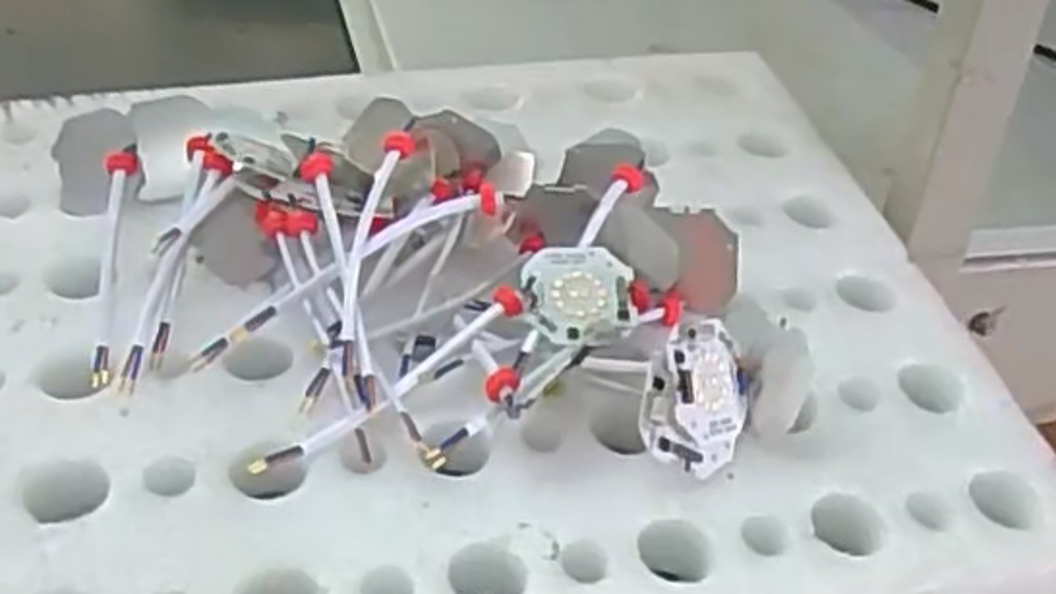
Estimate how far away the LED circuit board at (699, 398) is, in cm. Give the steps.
Edges: (696, 316), (697, 478)
Actual size ≈ 6.3 cm
Apparent size = √((697 − 696)² + (478 − 316)²) = 162 px
Focal length ≈ 1170 px
Depth = focal length × actual size / apparent size = 1170 × 6.3 / 162 = 45.5 cm
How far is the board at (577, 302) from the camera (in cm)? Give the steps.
Edges: (517, 279), (634, 279)
Actual size ≈ 4.9 cm
Apparent size = 634 − 517 = 117 px
Depth = focal length × actual size / apparent size = 1170 × 4.9 / 117 = 49.0 cm
